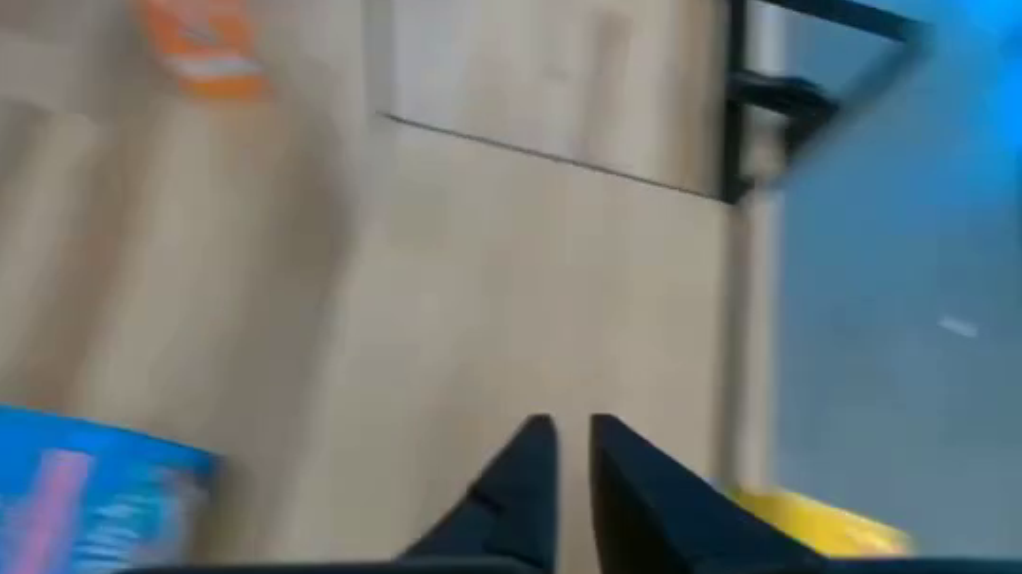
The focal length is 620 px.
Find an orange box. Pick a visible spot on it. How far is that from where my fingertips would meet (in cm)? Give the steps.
Where the fingertips would meet: pixel (580, 440), depth ≈ 10.9 cm
Orange box: pixel (198, 21), depth ≈ 30.3 cm
Ahead = object depth - fingertip depth = 30.3 - 10.9 = 19.4 cm
Right of the fingertips ≈ -17.1 cm
Down from the fingertips ≈ -17.5 cm
Total distance = sqrt(ahead^2 + right^2 + down^2) = sqrt(19.4^2 + (-17.1)^2 + (-17.5)^2) = 31.2 cm
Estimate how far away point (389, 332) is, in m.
0.291
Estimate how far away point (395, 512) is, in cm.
27.1
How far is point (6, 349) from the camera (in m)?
0.302
